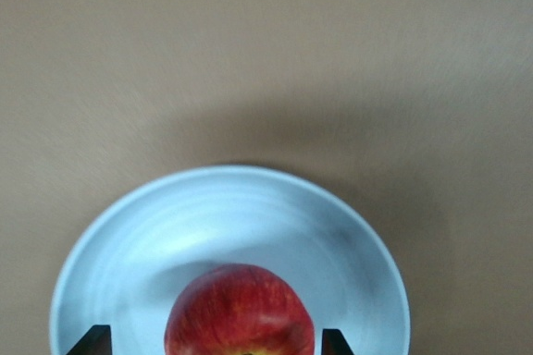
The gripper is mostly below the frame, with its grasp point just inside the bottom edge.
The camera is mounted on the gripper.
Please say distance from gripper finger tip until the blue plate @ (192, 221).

approx. 0.071m

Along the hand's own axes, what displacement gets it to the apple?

0.010m to the right, 0.013m up, 0.014m back

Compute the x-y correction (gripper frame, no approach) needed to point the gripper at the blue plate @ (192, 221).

0.016m to the left, 0.054m up

